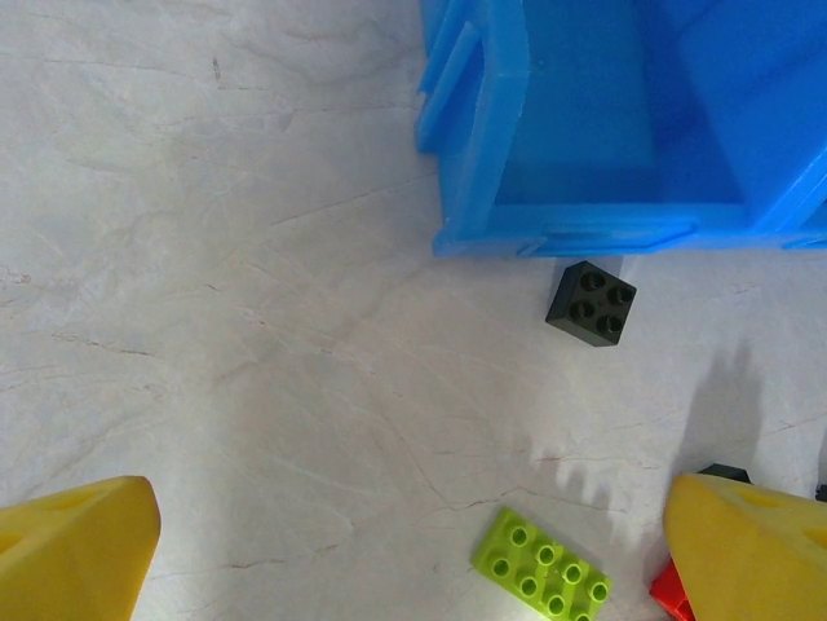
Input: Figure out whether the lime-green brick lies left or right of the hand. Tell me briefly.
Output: Right, judging by the image.
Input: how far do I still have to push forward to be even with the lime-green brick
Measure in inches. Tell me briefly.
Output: About 3.6 in.
